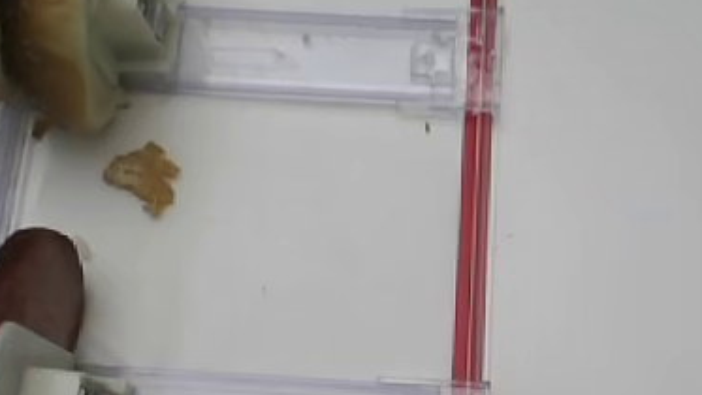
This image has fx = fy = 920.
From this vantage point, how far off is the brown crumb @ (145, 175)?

12.5 in.

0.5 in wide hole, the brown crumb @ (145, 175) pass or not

No.

